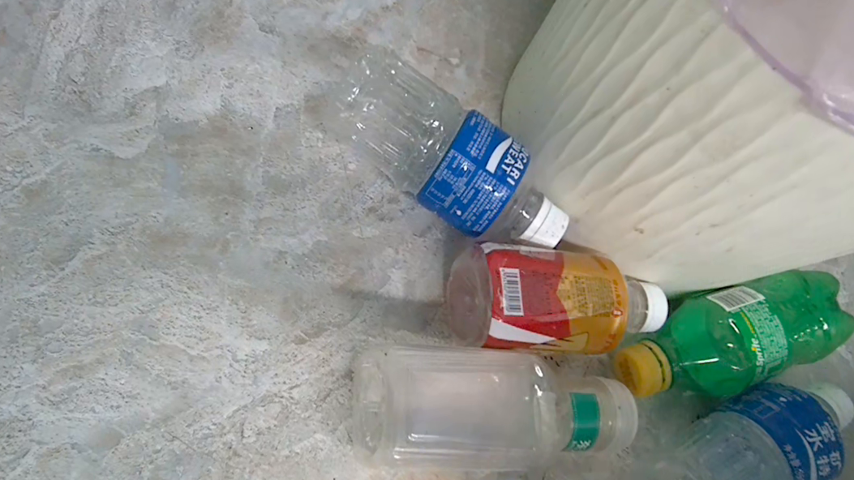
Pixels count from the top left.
**Question:** To move the white-capped bottle seen at (445, 406) onto the spot of the green bottle seen at (732, 336) by the shortest path, which way does it go in the image, left or right?
**Answer:** right

**Question:** If the white-capped bottle seen at (445, 406) slid into the green bottle seen at (732, 336), which way would the green bottle seen at (732, 336) get knocked from the camera's view, left or right?
**Answer:** right

